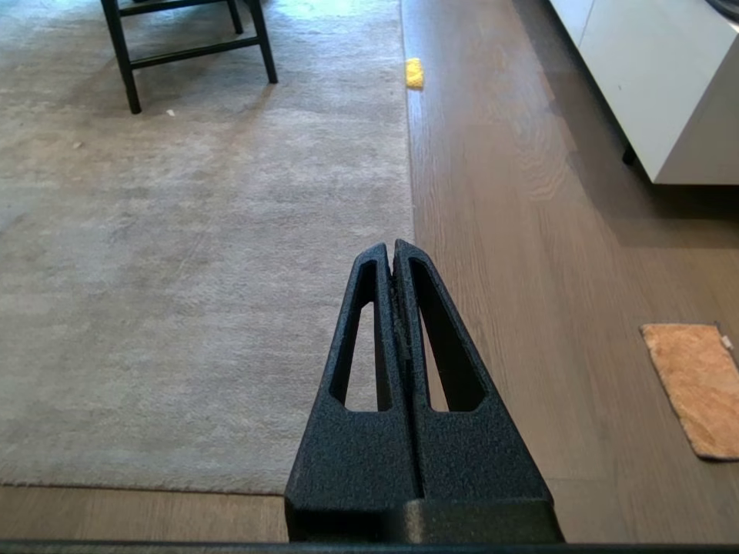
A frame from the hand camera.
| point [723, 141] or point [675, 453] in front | Point [675, 453] |
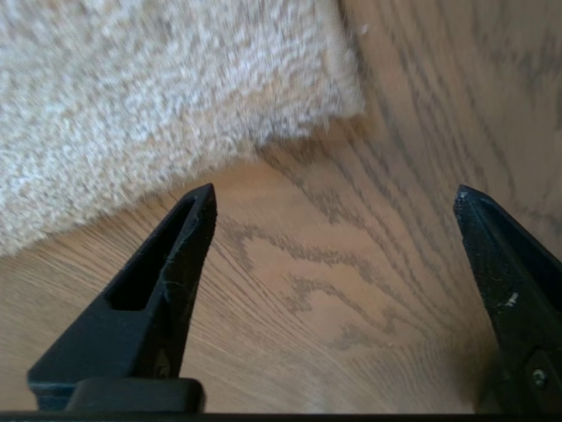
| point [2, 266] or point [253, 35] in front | Point [253, 35] |
